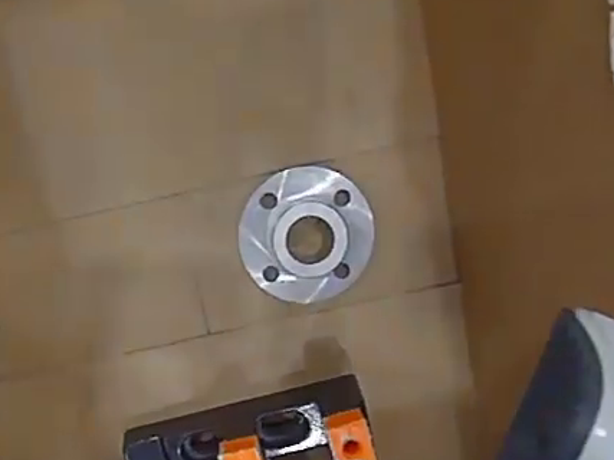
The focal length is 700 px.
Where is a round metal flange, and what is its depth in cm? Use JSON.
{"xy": [305, 229], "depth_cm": 28.8}
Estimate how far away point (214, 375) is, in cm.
30.9
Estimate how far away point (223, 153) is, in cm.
28.5
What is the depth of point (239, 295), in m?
0.300
